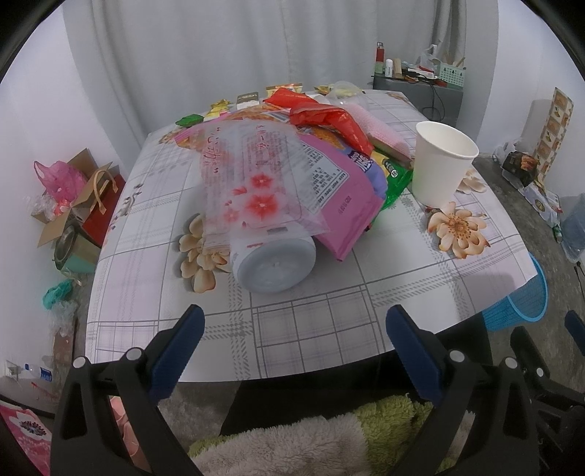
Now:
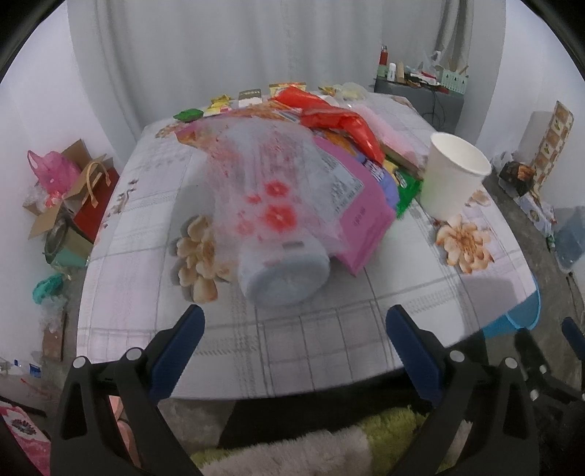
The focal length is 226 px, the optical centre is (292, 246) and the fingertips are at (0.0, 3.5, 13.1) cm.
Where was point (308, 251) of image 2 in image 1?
[292, 236]
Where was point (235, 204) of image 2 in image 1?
[224, 196]
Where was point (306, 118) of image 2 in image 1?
[294, 116]
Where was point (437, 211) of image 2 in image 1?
[428, 198]
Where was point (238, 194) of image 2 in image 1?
[227, 188]
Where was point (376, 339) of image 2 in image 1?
[365, 322]
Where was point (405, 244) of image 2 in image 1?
[396, 232]
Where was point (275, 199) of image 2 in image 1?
[259, 189]
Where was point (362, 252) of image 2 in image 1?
[348, 238]
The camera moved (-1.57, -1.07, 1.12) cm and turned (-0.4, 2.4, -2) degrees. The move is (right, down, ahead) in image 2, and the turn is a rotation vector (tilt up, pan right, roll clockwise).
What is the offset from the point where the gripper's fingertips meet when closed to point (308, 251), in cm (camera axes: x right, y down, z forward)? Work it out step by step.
Same point in image 1: (292, 236)
Lens distortion: small
Corrected for the turn = (292, 236) rotated by (0.4, -2.4, 2) degrees = (283, 234)
Parallax in x = 283 - 308 = -25 px
Pixels from centre = 283 - 292 = -9 px
Depth = (focal length * move right - pixels from centre * move ahead) / parallax = (226 * (-1.57) - (-9) * 1.12) / (-25) = (-354.82 - (-10.08)) / (-25) = -344.74 / (-25) = 13.8 cm
Right of the camera = (x - centre x) * depth / focal length = (308 - 292) * 13.8 / 226 = 1.0 cm
Down from the camera = (y - centre y) * depth / focal length = (251 - 246) * 13.8 / 226 = 0.3 cm
From the fingertips = (right, down, depth) - fingertips = (1.0, 0.3, 13.8) - (0.0, 3.5, 13.1) = (1.0, -3.2, 0.7) cm
Between the fingers? no
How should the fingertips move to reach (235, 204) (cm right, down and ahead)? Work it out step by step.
Same point in image 1: (224, 196)
Lens distortion: small
Corrected for the turn = (224, 196) rotated by (0.4, -2.4, 2) degrees = (215, 191)
Parallax in x = 215 - 235 = -20 px
Pixels from centre = 215 - 292 = -77 px
Depth = (focal length * move right - pixels from centre * move ahead) / parallax = (226 * (-1.57) - (-77) * 1.12) / (-20) = (-354.82 - (-86.24)) / (-20) = -268.58 / (-20) = 13.4 cm
Right of the camera ~ -3.5 cm
Down from the camera ~ -2.6 cm
From the fingertips = (right, down, depth) - fingertips = (-3.5, -2.6, 13.4) - (0.0, 3.5, 13.1) = (-3.5, -6.1, 0.3) cm
Between the fingers? no
